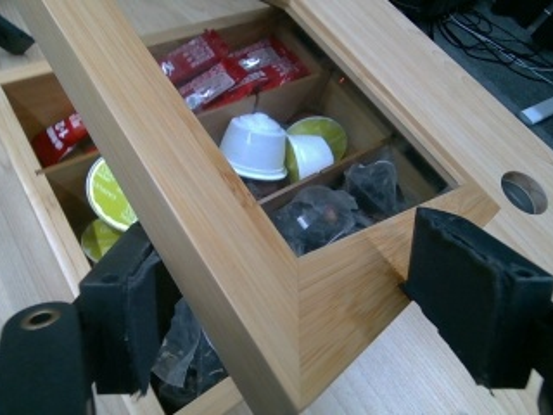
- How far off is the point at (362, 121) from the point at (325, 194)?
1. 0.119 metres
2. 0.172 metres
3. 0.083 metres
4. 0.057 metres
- 3
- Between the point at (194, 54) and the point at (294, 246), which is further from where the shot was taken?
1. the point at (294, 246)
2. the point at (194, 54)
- 2
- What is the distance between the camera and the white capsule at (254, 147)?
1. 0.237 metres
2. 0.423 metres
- 1
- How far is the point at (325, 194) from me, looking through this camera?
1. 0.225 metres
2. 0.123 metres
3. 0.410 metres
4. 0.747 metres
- 1
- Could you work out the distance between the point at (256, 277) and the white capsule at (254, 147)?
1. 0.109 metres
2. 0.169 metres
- 2
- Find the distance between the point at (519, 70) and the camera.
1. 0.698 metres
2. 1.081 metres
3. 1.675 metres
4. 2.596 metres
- 3
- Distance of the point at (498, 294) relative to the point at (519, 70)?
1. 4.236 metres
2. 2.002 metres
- 2
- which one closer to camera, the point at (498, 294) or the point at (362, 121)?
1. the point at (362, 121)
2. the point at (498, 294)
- 2
